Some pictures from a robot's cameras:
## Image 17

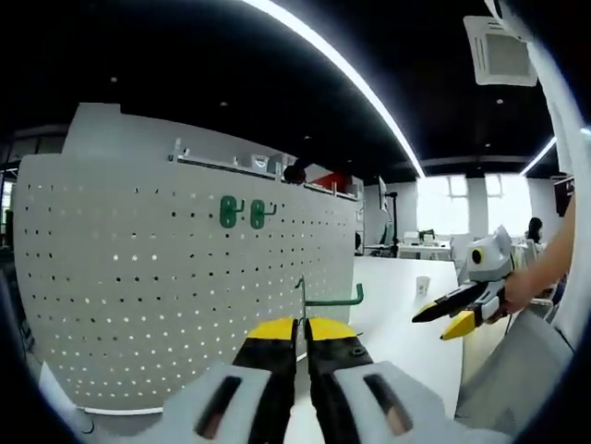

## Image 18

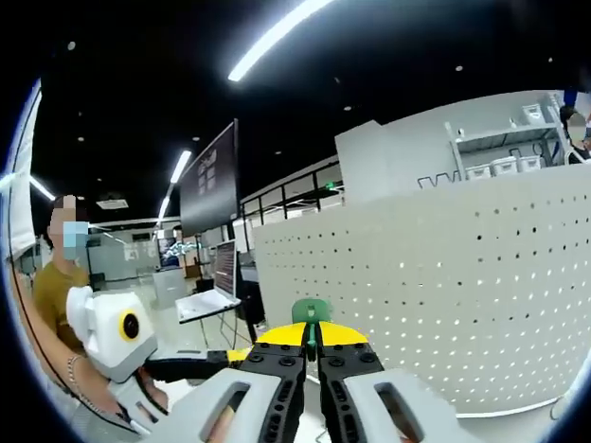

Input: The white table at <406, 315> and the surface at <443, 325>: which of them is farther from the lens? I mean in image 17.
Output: the white table at <406, 315>
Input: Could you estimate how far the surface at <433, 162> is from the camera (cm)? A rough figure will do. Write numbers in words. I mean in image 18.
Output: two hundred seven centimetres
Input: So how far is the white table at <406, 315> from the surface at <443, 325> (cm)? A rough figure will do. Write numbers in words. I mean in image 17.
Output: fifteen centimetres
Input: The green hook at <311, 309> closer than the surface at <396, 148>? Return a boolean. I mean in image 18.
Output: true
